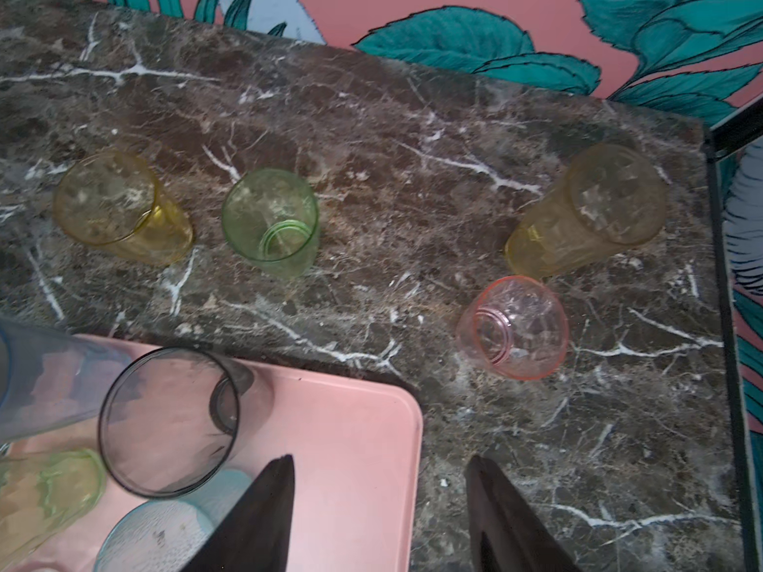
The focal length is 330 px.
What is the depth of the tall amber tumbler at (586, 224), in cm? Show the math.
Real size ~ 7.4 cm
Edges: (566, 172), (600, 259)
Size in the image = sqrt((600 - 566)**2 + (259 - 172)**2) = 93 px
Depth = focal length * real size / size in the image = 330 * 7.4 / 93 = 26.3 cm
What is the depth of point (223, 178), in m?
0.393
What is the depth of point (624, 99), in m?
0.468
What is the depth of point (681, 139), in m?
0.449
